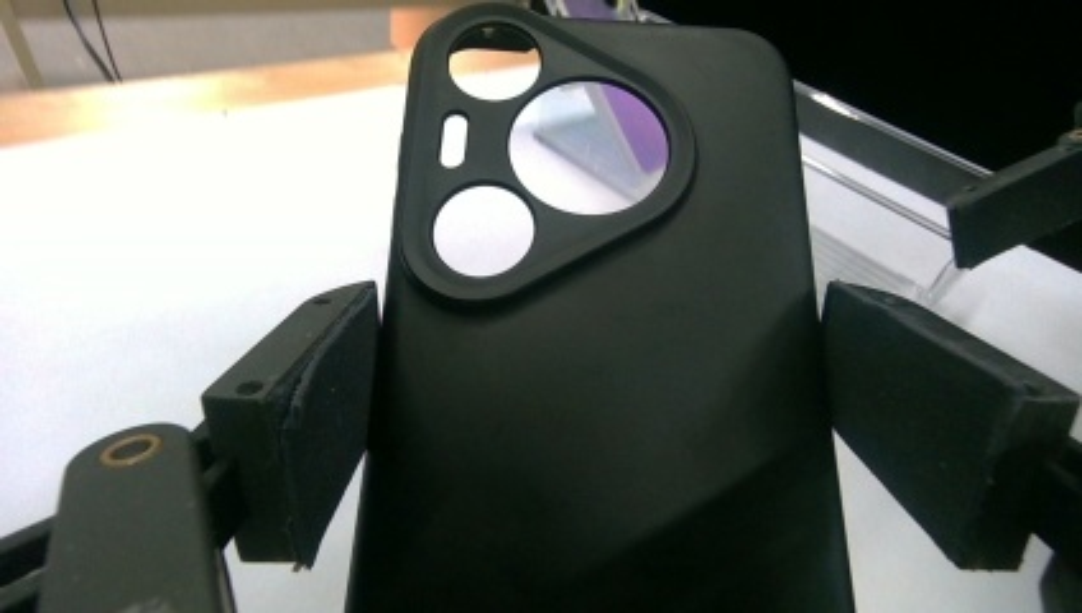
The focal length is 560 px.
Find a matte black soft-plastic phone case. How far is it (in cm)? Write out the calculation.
Location: (598, 468)
Edges: (386, 307), (815, 307)
Size in pixels = 815 - 386 = 429 px
True size: about 6.9 cm
Depth = focal length * true size / size in pixels = 560 * 6.9 / 429 = 9.0 cm
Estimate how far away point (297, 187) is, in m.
0.287
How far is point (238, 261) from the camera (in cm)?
24.2
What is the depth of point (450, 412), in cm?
8.3
